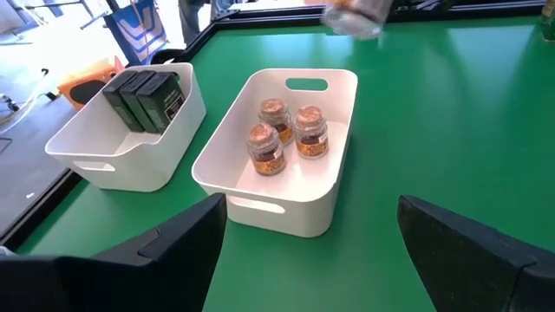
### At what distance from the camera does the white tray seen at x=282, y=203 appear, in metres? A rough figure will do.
roughly 0.24 metres

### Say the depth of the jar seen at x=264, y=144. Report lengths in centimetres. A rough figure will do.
roughly 32 centimetres

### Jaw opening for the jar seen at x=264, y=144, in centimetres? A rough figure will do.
roughly 4 centimetres

